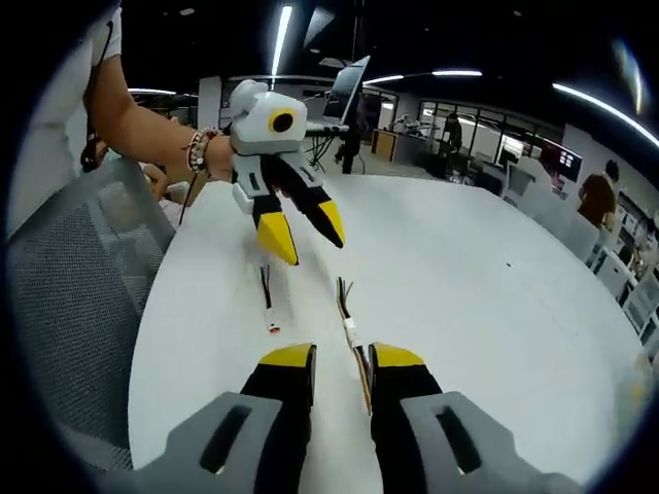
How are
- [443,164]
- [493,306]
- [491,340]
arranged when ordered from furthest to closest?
[443,164], [493,306], [491,340]

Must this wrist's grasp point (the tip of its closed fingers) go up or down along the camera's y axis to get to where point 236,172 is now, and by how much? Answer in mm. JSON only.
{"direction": "up", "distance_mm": 136}

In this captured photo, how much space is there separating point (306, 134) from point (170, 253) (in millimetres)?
478

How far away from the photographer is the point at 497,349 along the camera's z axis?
186mm

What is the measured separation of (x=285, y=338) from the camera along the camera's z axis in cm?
19.0

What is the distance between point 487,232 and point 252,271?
523 mm

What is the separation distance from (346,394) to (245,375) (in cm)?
8.6

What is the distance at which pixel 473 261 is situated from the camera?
0.332 meters

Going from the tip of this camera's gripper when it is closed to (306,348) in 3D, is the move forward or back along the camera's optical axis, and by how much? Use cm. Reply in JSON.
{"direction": "back", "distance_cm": 2.0}

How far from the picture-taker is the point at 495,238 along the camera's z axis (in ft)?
1.406

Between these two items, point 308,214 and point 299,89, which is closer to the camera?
point 308,214

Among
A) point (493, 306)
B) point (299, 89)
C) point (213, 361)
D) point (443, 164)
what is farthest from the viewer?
point (299, 89)

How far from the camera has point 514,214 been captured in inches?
25.70

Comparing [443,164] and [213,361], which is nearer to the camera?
[213,361]

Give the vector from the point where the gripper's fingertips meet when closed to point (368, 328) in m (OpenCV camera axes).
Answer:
(0.020, 0.023, 0.082)

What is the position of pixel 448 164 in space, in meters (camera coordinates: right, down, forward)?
(2.375, -1.863, 3.980)

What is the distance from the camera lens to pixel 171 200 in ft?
3.058

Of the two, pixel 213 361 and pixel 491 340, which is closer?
pixel 213 361

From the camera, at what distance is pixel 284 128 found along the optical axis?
194mm

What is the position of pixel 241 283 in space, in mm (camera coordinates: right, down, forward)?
(-114, 39, 240)

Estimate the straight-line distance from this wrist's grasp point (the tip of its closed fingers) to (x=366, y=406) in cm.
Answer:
7.2

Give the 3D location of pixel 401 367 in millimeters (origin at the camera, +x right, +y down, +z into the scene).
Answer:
(27, 50, 80)

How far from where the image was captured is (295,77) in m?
4.664

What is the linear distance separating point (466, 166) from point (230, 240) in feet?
17.432

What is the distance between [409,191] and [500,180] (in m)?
3.950

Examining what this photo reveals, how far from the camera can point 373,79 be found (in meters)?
4.738

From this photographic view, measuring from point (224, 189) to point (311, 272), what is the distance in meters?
0.377
